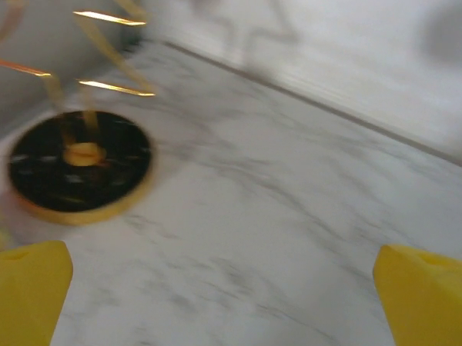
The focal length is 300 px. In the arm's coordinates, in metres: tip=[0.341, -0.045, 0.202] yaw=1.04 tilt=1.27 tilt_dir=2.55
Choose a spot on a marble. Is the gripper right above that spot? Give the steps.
Marble: pixel (265, 219)
Going straight down, the gripper lands: below the picture
Error right in the picture: about 0.087 m
Error up in the picture: about 0.143 m
Picture right, in the arm's axes = (cos(yaw), sin(yaw)) = (cos(1.04), sin(1.04)) = (0.506, 0.862)
Picture up, in the arm's axes = (-sin(yaw), cos(yaw)) = (-0.862, 0.506)
Move = error right * picture right + error up * picture up = 0.087 * (0.506, 0.862) + 0.143 * (-0.862, 0.506) = (-0.079, 0.147) m
New position = tip + move = (0.341, -0.045) + (-0.079, 0.147) = (0.262, 0.102) m
Distance to move = sqrt((-0.079)^2 + 0.147^2) = 0.167 m
Lined up (within 0.02 m)? 0.167 >= 0.02, so no
